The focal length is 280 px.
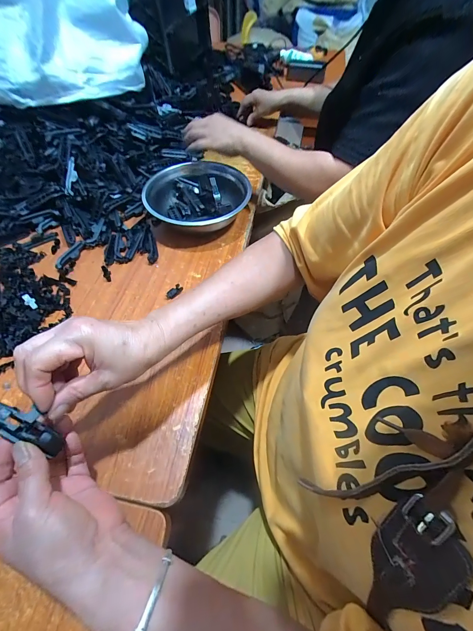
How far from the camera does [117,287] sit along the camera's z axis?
0.478 meters

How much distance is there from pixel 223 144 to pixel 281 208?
0.233 m

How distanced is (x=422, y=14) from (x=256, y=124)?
1.654ft

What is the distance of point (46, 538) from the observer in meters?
0.204

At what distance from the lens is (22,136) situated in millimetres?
565

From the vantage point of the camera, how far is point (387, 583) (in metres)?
0.184

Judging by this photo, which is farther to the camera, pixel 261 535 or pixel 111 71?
pixel 111 71

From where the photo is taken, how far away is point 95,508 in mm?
240

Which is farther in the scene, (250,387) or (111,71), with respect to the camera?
(111,71)

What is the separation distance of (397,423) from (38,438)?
290 millimetres

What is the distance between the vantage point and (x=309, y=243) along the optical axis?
31.9 centimetres

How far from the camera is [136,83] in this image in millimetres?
625

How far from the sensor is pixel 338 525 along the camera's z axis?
218 mm

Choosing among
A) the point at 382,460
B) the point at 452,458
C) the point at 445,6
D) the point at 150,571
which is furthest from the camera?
the point at 445,6

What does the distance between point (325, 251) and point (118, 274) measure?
360mm

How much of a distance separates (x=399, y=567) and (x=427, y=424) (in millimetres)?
91

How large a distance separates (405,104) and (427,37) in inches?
2.74

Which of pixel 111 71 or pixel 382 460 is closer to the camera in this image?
pixel 382 460

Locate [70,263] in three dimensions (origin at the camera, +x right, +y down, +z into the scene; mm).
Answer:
(-296, -93, 500)

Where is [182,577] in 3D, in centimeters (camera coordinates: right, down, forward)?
(-4.3, 20.8, 22.2)

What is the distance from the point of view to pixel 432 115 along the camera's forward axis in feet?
0.648

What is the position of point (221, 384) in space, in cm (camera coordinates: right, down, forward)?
(-2.9, 13.2, 53.3)

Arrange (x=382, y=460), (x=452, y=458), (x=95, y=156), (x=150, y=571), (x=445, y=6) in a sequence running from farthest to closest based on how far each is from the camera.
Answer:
(x=95, y=156)
(x=445, y=6)
(x=150, y=571)
(x=382, y=460)
(x=452, y=458)
